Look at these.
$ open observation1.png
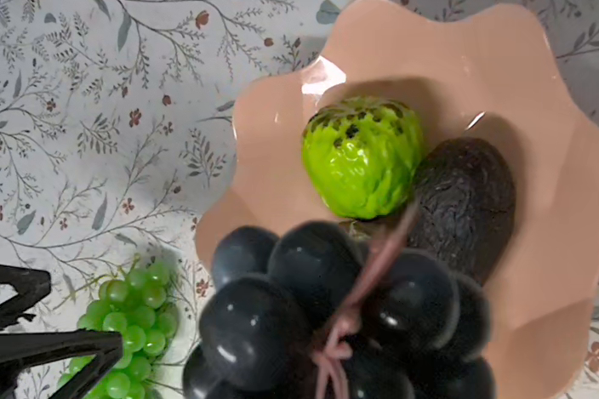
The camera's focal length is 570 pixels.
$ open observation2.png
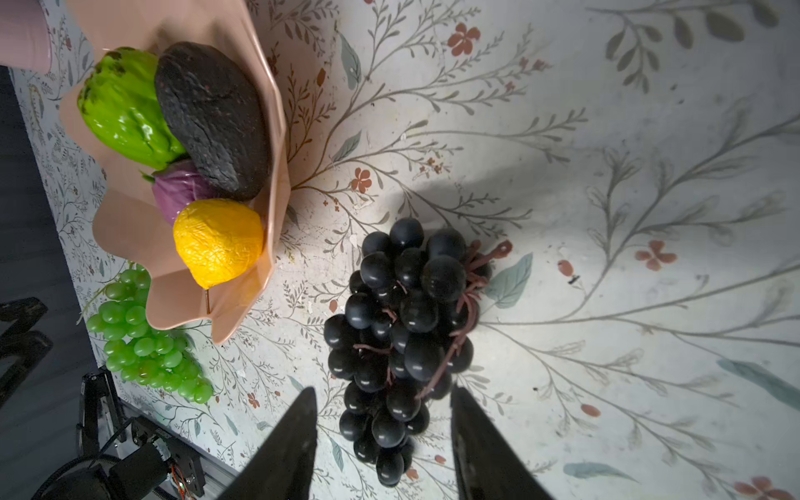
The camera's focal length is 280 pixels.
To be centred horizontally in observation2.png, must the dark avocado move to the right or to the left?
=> right
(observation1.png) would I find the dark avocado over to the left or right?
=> right
